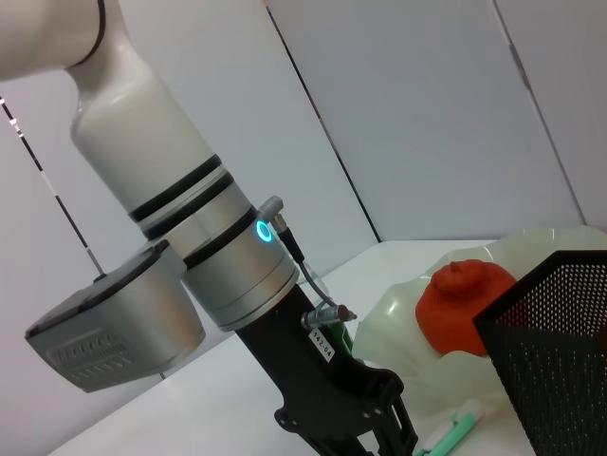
Question: Quick one: depth of point x=491, y=297?
Answer: approximately 0.466 meters

Question: Compute the depth of point x=230, y=57 in camera coordinates.
Answer: approximately 0.866 meters

Question: How far are point x=247, y=140 and point x=11, y=121 from each other?
Answer: approximately 0.319 meters

Question: I'd like the distance from the camera to point x=512, y=346.
Answer: approximately 0.281 meters

Question: Need to know if point x=247, y=140 is further from the camera than point x=563, y=193. (Y/N)
Answer: Y

Question: what is distance of point x=11, y=121 to the camera
Answer: approximately 0.770 meters

Question: At what distance from the camera does point x=126, y=97 appear?
Answer: approximately 0.294 meters

